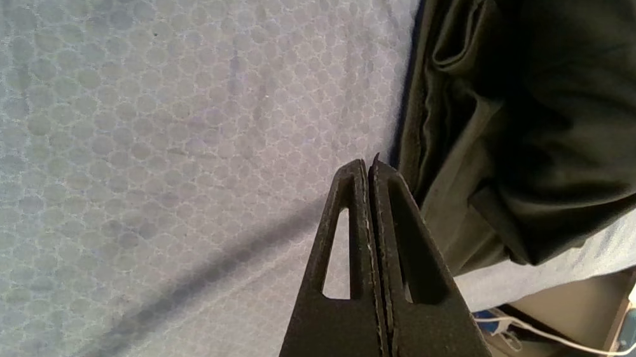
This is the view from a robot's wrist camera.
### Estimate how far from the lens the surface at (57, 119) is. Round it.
0.14 m

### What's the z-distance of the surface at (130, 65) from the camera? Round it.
0.15 m

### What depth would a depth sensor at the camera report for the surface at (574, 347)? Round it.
1.11 m

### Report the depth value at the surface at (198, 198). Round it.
0.18 m

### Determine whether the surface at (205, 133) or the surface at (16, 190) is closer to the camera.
the surface at (16, 190)

